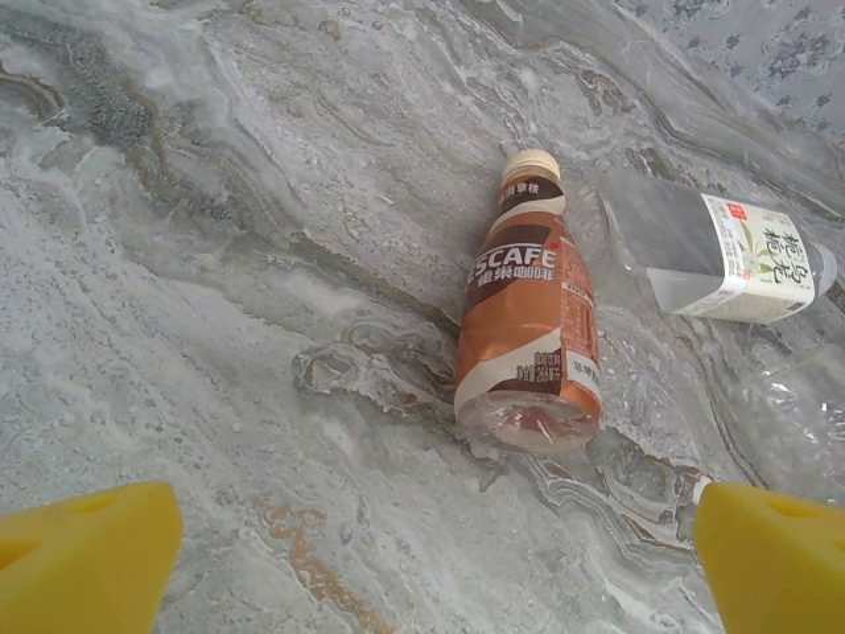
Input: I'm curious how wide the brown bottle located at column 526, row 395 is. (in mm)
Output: 53
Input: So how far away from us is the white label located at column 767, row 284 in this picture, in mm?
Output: 290
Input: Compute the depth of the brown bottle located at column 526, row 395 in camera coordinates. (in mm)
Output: 187
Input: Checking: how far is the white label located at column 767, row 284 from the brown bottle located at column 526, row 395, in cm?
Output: 19
